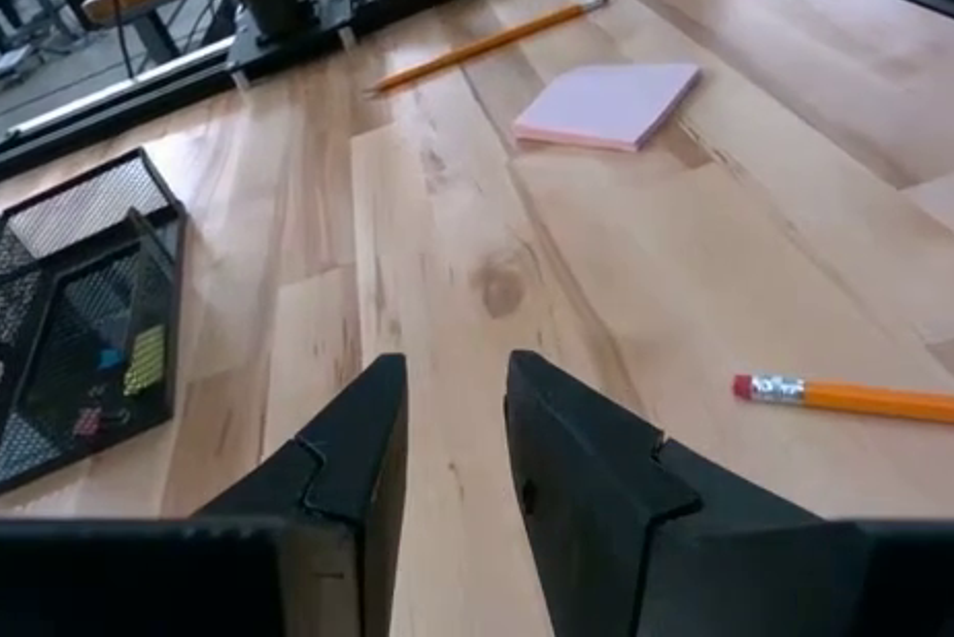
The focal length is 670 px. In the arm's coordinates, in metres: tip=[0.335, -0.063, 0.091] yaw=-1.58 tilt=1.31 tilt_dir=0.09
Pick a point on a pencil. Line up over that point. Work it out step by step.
Pencil: pixel (922, 407)
Spot straight below the gripper: below the picture
Offset right in the picture: about 0.108 m
Offset up in the picture: about 0.054 m
Picture right, in the arm's axes = (cos(yaw), sin(yaw)) = (cos(-1.58), sin(-1.58)) = (-0.009, -1.000)
Picture up, in the arm's axes = (-sin(yaw), cos(yaw)) = (1.000, -0.009)
Move = offset right * picture right + offset up * picture up = 0.108 * (-0.009, -1.000) + 0.054 * (1.000, -0.009) = (0.053, -0.108) m
Goal = tip + move = (0.335, -0.063) + (0.053, -0.108) = (0.388, -0.171) m
Distance to move = sqrt(0.053^2 + (-0.108)^2) = 0.120 m
Already lined up (within 0.02 m)? 0.120 >= 0.02, so no
